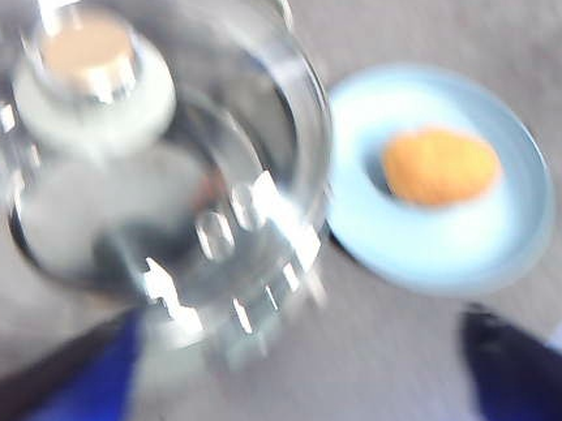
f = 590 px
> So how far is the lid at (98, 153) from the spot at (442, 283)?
Approximately 10.9 inches.
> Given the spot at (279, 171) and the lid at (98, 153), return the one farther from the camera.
The spot at (279, 171).
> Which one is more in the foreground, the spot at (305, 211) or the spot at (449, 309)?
The spot at (305, 211).
